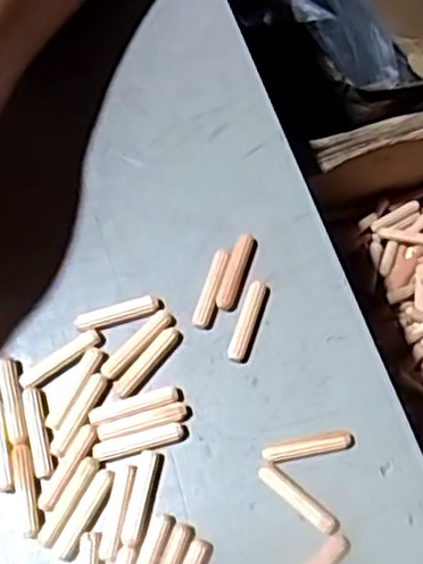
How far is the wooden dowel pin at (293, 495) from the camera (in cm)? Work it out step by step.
Endpoints: (261, 467), (335, 531)
Real span: about 3.2 cm
Span in the image = sqrt((335 - 261)^2 + (531 - 467)^2) = 98 px
Focal length: about 730 px
Distance from the camera = focal length * real span / span in the image = 730 * 3.2 / 98 = 23.8 cm
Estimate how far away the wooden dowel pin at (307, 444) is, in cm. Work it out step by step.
Endpoints: (261, 455), (354, 437)
Real span: about 3.1 cm
Span in the image = sqrt((354 - 261)^2 + (455 - 437)^2) = 95 px
Distance from the camera = focal length * real span / span in the image = 730 * 3.1 / 95 = 23.8 cm
